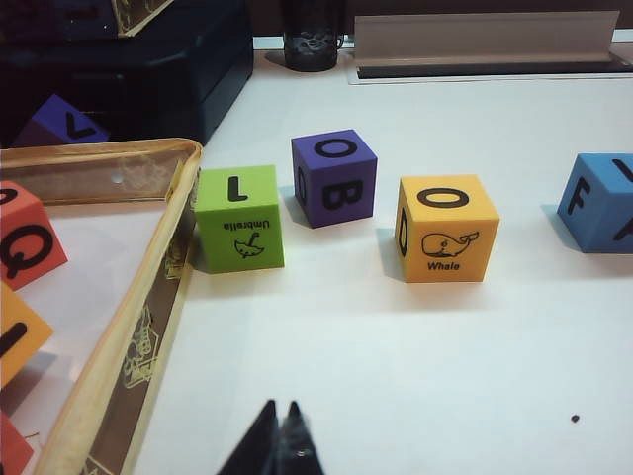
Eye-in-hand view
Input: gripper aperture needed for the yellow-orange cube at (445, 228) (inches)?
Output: Around 3 inches
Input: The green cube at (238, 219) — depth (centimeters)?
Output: Around 27 centimeters
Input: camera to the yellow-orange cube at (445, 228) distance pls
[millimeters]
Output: Around 261 millimeters
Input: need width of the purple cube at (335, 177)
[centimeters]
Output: Around 6 centimeters
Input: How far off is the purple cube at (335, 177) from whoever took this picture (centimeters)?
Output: Around 32 centimeters
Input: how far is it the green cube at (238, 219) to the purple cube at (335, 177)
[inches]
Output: Around 3 inches
